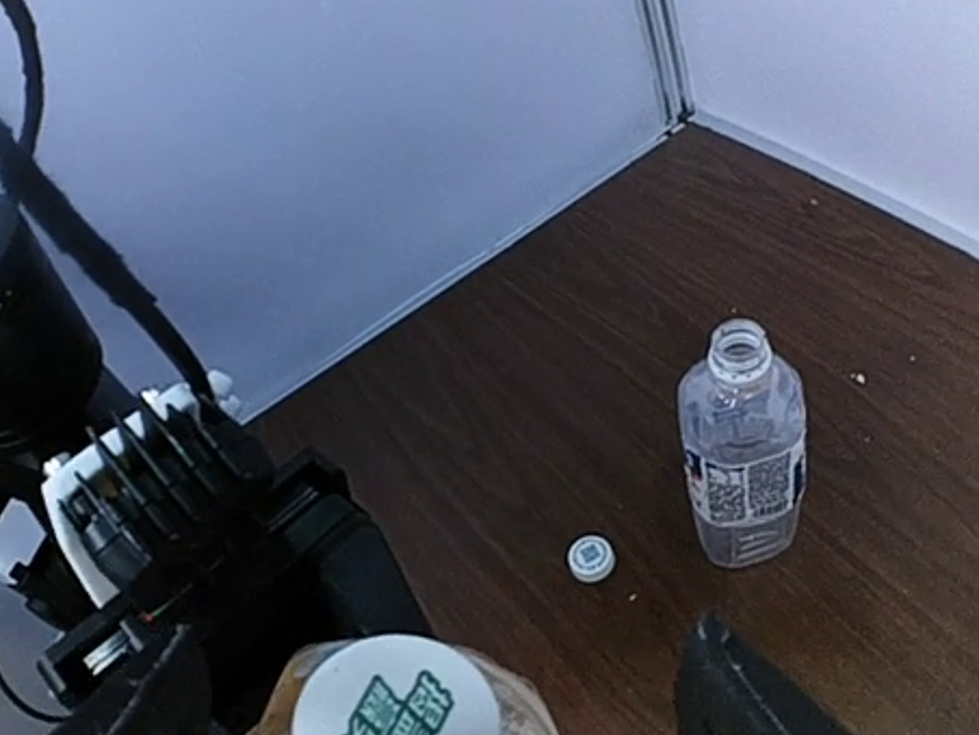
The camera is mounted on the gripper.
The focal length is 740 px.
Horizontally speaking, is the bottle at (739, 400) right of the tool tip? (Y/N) Y
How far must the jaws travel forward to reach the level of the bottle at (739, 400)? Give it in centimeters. 21.6 cm
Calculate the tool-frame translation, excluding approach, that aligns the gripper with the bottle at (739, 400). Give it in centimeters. right: 14.6 cm, then down: 9.9 cm
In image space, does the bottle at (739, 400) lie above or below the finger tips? above
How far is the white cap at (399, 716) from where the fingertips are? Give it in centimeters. 0.9 cm
